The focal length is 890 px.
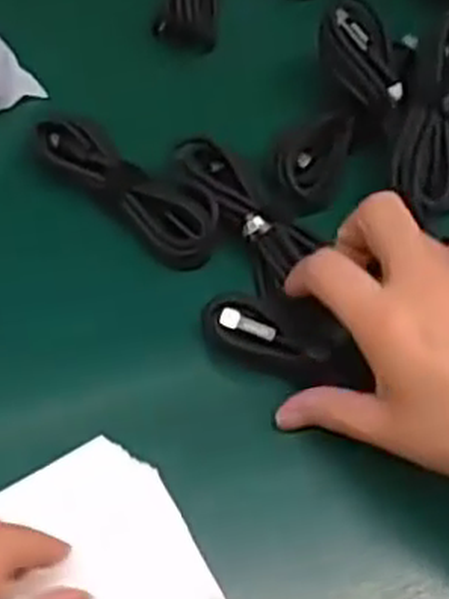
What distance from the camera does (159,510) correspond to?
0.377 meters

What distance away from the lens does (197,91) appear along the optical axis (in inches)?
21.97

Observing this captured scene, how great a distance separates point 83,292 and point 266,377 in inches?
4.14

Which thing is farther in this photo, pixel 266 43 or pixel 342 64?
pixel 266 43

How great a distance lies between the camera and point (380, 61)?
1.539 feet

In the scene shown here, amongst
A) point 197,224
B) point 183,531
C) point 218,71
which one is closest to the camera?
point 183,531

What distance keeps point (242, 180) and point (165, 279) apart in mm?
61

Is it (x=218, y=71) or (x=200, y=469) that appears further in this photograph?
(x=218, y=71)

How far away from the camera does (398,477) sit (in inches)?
16.40

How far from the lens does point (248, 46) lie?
1.844 ft

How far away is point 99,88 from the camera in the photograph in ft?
1.808

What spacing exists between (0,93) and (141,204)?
101mm

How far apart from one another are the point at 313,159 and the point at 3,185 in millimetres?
162

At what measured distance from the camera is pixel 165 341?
449 millimetres

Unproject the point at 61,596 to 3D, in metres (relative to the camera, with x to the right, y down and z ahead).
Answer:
(-0.059, 0.107, 0.306)

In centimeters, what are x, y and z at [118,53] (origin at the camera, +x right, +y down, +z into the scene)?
(-6.6, -14.9, 56.1)

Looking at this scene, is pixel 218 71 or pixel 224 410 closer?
pixel 224 410

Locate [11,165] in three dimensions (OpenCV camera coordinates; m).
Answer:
(-0.114, -0.071, 0.474)

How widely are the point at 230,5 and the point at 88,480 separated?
319mm

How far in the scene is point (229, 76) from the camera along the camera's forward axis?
1.841 ft

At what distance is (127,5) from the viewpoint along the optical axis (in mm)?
571

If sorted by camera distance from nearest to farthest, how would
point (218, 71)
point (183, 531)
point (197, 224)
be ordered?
point (183, 531)
point (197, 224)
point (218, 71)

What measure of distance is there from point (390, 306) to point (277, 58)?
25.6 centimetres
